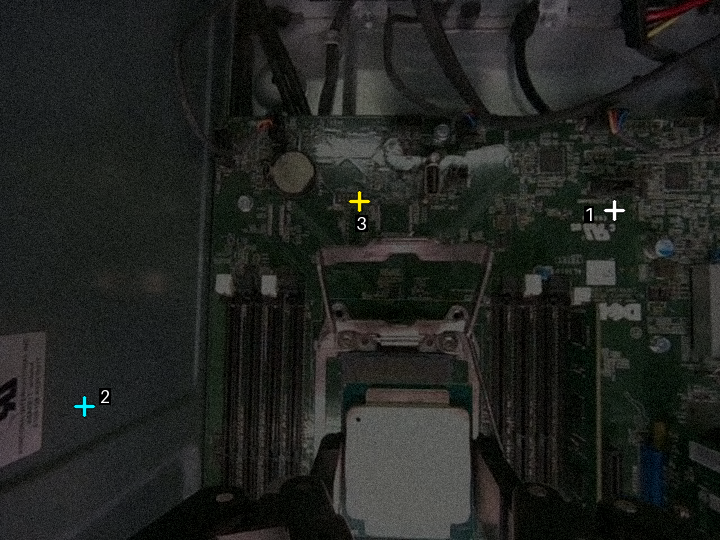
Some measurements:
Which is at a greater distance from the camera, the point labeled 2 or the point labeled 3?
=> point labeled 3
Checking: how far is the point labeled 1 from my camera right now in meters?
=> 0.207
